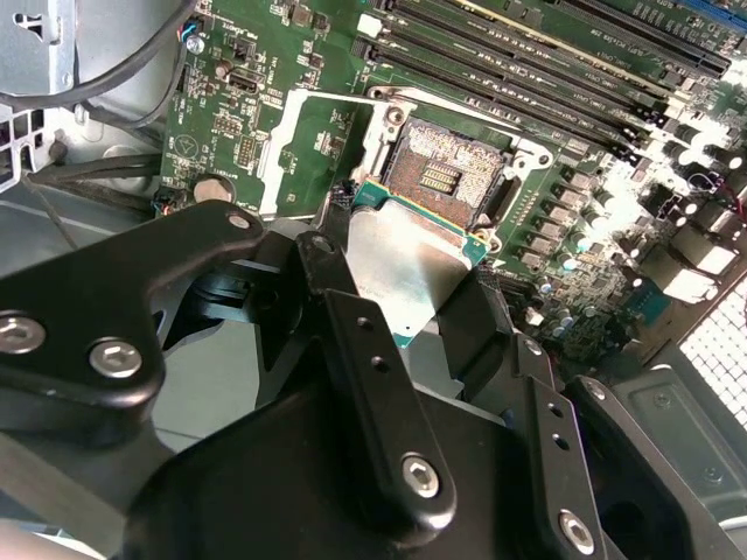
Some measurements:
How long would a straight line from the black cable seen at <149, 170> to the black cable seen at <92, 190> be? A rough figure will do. About 41 millimetres.
